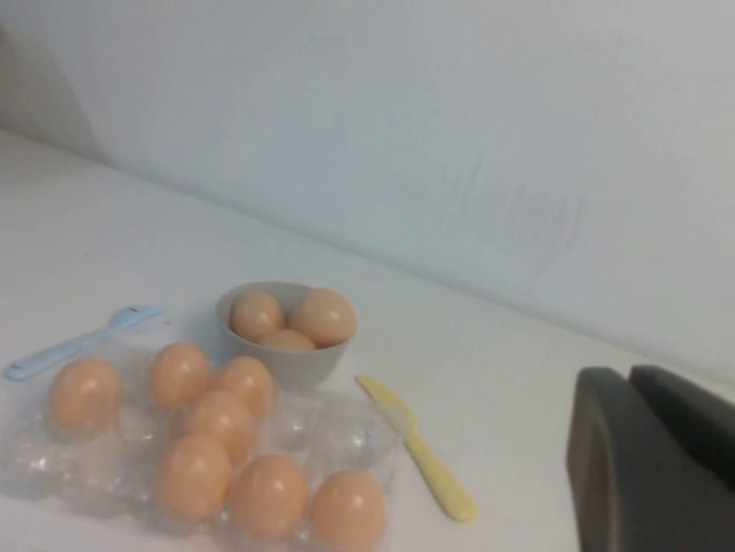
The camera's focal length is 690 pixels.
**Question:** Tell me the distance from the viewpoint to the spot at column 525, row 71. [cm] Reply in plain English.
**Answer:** The spot at column 525, row 71 lies at roughly 70 cm from the camera.

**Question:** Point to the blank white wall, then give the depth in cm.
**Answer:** column 459, row 115, 75 cm

